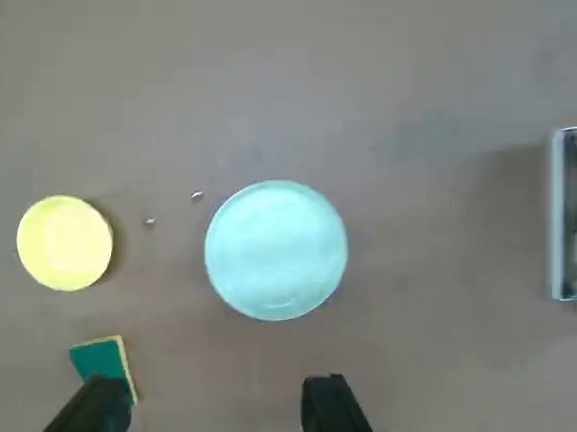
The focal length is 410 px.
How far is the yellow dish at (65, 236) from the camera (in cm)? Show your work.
Actual size: about 12.0 cm
Edges: (29, 208), (98, 277)
Apparent size = sqrt((98 - 29)^2 + (277 - 208)^2) = 98 px
Depth = focal length * actual size / apparent size = 410 * 12.0 / 98 = 50.2 cm
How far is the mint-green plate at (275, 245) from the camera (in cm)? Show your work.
Actual size: about 18.5 cm
Edges: (205, 250), (346, 250)
Apparent size = 346 - 205 = 141 px
Depth = focal length * actual size / apparent size = 410 * 18.5 / 141 = 53.8 cm
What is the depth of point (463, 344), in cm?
56.7
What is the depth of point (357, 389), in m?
0.579
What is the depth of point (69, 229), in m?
0.535
